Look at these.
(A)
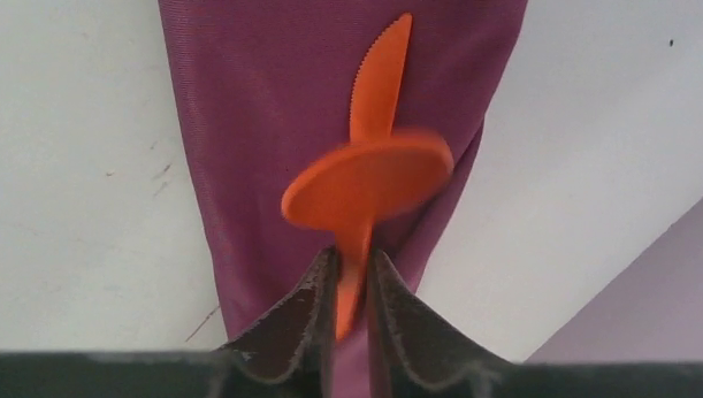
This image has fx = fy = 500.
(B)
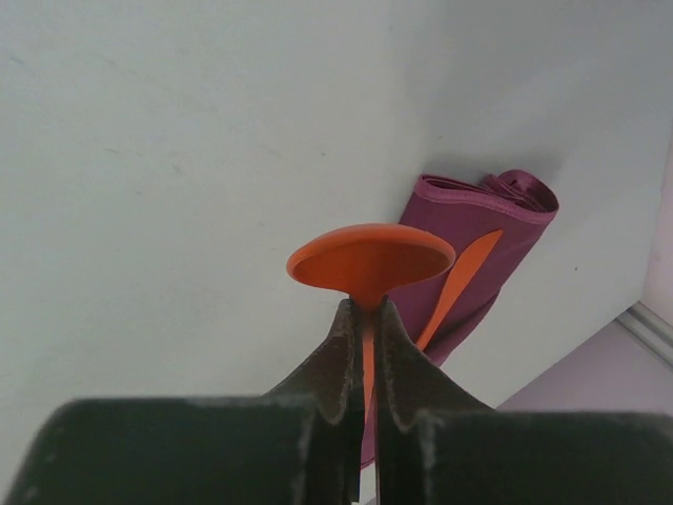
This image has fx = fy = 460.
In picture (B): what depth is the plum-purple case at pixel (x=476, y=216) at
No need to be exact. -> 24 cm.
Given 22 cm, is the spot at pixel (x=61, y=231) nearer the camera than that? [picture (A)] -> Yes.
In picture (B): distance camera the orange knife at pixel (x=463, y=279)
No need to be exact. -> 27 cm.
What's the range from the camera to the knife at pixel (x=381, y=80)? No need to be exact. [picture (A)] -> 15 cm.
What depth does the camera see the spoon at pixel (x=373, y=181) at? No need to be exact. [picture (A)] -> 16 cm.
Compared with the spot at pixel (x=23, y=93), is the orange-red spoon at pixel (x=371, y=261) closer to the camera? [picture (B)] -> Yes.
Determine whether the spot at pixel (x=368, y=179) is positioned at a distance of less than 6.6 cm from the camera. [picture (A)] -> No.
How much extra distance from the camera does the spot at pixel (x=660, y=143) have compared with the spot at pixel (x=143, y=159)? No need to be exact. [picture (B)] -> 14 cm.
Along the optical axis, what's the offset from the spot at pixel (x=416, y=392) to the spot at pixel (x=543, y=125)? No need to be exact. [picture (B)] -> 18 cm.
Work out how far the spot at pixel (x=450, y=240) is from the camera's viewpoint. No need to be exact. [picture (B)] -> 25 cm.
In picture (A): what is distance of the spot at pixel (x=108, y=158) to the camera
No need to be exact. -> 15 cm.
